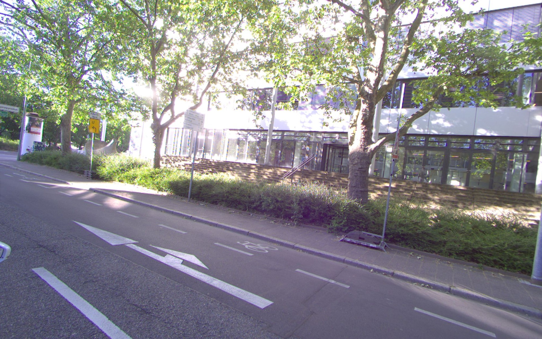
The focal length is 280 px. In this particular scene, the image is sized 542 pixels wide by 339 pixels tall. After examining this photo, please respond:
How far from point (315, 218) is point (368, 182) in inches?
79.4

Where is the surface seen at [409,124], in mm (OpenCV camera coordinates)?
(4391, -1611, 8910)

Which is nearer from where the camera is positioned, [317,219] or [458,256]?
[458,256]

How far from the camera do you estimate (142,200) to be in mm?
10486

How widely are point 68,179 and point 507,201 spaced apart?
69.1 ft

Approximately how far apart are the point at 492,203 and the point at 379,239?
27.9 feet

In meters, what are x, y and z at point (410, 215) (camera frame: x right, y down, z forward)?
(4.03, 1.06, 8.13)

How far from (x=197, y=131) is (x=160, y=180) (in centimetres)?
342

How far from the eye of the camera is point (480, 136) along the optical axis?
56.4ft

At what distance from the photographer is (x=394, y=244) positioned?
7540 millimetres

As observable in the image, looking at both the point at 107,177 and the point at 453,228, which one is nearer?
the point at 453,228

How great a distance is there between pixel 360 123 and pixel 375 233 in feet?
10.6

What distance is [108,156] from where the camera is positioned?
16.2 metres

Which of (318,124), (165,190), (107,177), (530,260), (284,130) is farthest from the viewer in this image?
(284,130)

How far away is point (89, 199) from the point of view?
31.3ft

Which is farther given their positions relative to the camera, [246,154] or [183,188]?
[246,154]

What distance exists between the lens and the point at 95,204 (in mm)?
8798

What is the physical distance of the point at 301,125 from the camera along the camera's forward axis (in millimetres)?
23464

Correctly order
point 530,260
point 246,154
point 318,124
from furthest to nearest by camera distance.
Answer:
1. point 246,154
2. point 318,124
3. point 530,260

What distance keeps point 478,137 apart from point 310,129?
11248mm

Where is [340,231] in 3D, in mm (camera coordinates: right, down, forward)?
(2013, 1524, 8176)

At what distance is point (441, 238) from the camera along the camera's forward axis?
7121 millimetres

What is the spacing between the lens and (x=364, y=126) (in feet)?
28.2
